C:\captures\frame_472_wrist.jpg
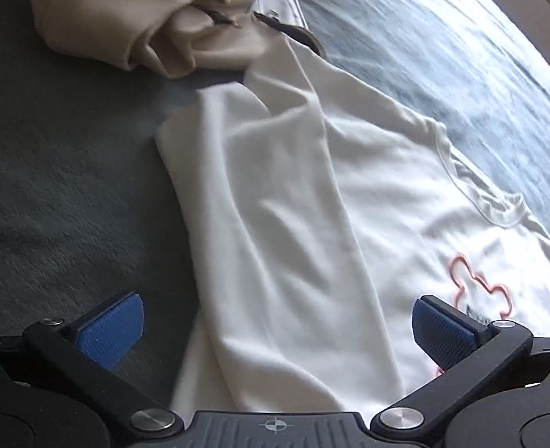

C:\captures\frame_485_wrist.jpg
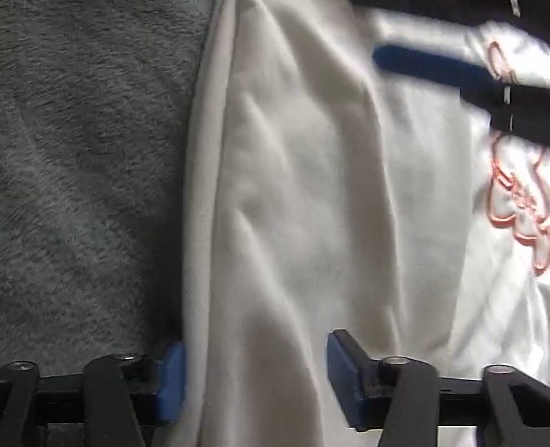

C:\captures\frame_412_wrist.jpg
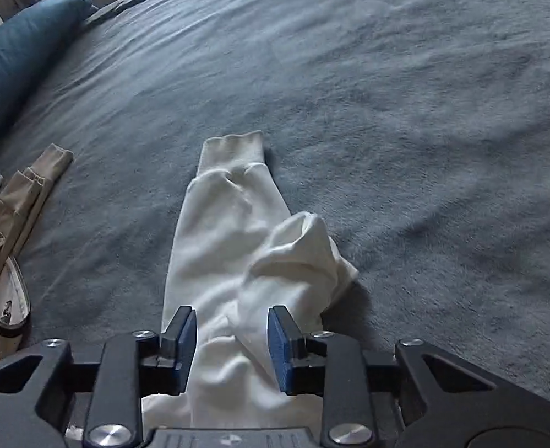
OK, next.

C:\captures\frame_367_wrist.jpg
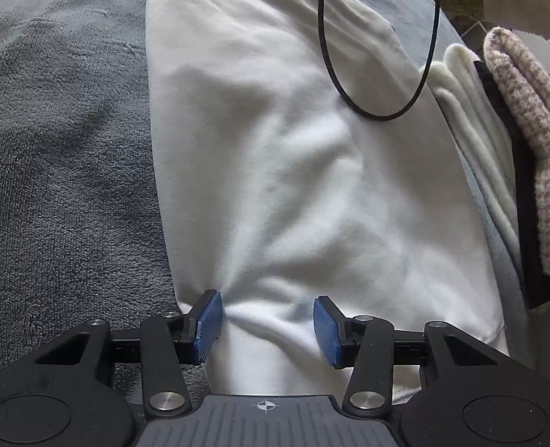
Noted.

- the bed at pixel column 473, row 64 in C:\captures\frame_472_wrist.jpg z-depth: 25.6 in
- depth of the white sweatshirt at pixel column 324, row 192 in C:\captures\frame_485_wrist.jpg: 7.3 in
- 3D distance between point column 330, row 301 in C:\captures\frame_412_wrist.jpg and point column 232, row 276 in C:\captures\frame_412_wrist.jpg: 4.1 in
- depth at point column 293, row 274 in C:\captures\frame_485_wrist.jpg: 6.5 in
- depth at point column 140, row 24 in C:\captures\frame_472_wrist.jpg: 9.1 in
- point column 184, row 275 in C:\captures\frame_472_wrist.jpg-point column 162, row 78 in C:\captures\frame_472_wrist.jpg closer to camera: point column 184, row 275 in C:\captures\frame_472_wrist.jpg
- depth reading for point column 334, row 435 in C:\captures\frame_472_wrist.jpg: 2.4 in
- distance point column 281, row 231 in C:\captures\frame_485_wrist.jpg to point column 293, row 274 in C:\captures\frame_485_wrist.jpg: 0.6 in
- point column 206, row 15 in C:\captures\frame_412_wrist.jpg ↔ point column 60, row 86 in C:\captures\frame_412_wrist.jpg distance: 16.4 in
